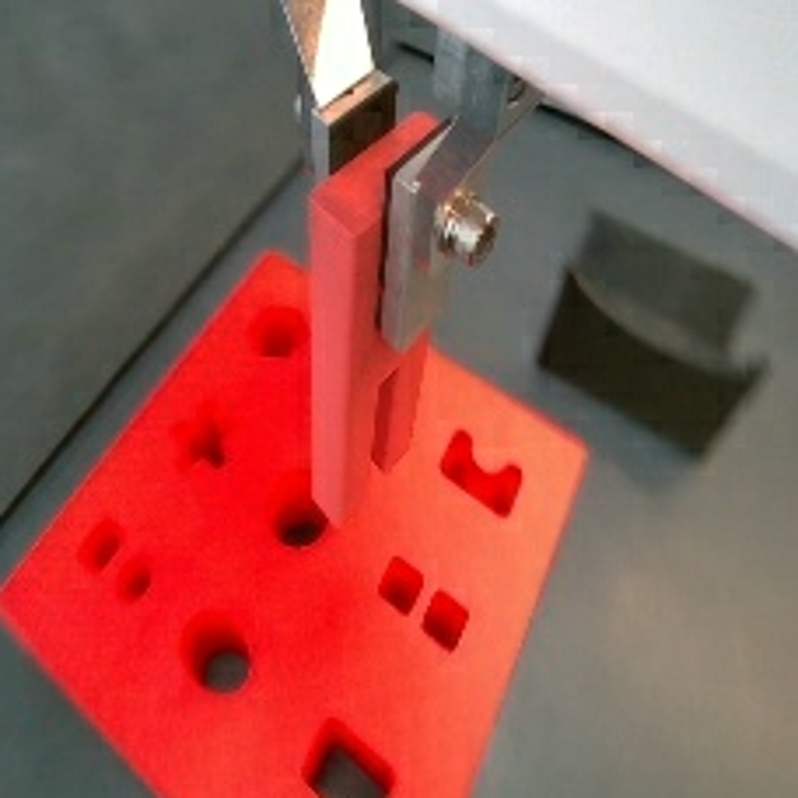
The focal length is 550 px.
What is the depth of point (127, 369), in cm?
40.0
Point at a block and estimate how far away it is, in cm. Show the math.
Location: (267, 666)
Edges: (118, 438), (496, 722)
Apparent span = sqrt((496 - 118)^2 + (722 - 438)^2) = 473 px
Real span ≈ 22.9 cm
Distance from the camera = focal length * real span / apparent span = 550 * 22.9 / 473 = 26.6 cm
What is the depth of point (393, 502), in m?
0.296
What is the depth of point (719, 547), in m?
0.336
